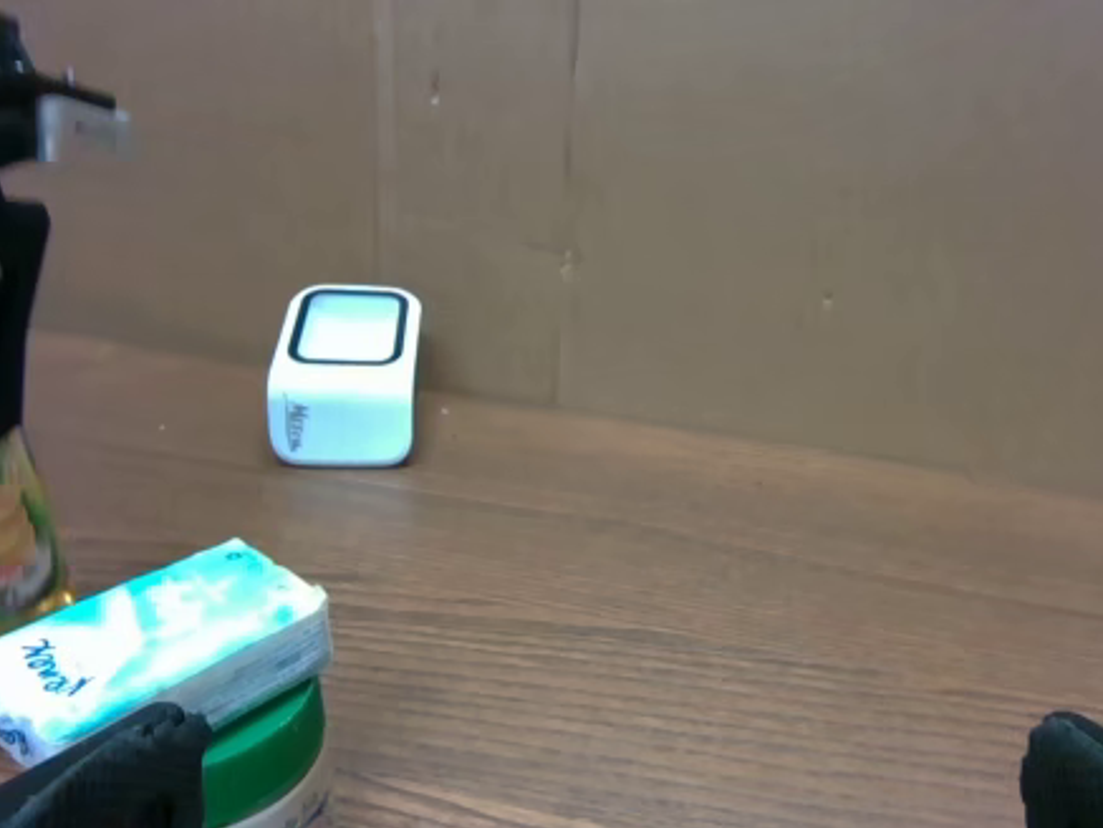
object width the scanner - 4 inches
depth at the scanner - 20 inches
